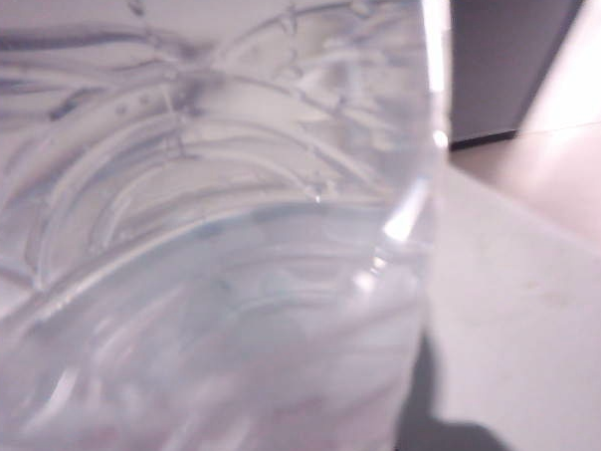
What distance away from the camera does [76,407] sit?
0.687 feet

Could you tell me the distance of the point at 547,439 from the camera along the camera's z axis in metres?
0.21

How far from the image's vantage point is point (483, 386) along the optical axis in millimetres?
228

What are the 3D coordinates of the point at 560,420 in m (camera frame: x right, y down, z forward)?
(0.127, 0.095, 0.219)

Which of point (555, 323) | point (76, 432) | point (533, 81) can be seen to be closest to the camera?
point (76, 432)

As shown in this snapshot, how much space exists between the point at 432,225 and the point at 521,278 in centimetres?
7.0

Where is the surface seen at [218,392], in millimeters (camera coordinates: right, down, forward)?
(-39, 80, 219)

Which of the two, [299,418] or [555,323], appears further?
[555,323]

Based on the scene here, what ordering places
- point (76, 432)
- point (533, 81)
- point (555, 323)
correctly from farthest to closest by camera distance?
point (533, 81), point (555, 323), point (76, 432)

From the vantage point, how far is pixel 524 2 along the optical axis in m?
1.61

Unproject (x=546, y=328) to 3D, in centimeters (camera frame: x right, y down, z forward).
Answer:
(14.4, 6.0, 26.4)

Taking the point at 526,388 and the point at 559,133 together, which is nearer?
the point at 526,388

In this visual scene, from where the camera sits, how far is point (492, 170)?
2018 mm

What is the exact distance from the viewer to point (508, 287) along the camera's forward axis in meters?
0.29

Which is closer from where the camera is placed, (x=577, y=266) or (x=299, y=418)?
(x=299, y=418)

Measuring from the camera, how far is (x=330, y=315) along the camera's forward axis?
0.26m

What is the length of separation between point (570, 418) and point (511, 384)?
0.03 m

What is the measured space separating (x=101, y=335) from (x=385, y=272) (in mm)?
171

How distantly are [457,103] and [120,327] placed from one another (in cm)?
180.0

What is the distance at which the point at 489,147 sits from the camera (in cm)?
218.5

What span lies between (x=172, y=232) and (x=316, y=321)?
112 mm

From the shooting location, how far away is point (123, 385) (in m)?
0.22

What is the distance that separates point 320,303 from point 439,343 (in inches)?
2.75
